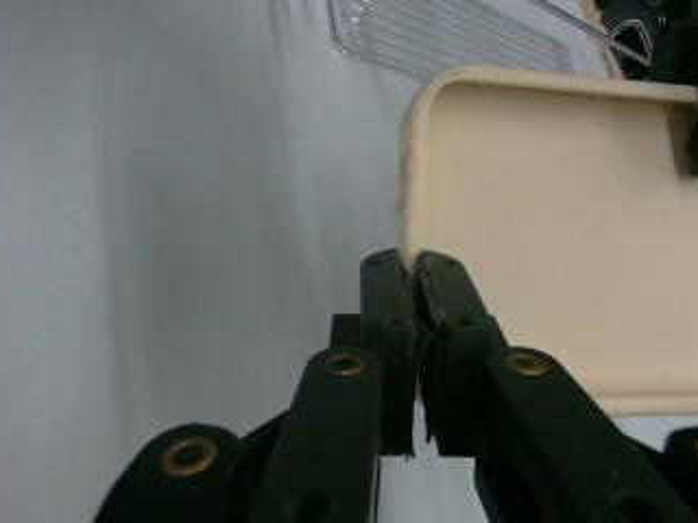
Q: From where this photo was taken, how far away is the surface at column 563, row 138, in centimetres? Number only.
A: 9.8
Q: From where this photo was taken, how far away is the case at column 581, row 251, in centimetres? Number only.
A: 10.0
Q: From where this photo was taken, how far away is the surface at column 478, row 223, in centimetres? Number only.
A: 9.7
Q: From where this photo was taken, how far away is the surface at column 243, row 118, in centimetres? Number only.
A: 20.6
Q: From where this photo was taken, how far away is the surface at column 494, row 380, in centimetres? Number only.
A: 6.4
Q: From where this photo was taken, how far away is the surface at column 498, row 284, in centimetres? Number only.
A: 9.7
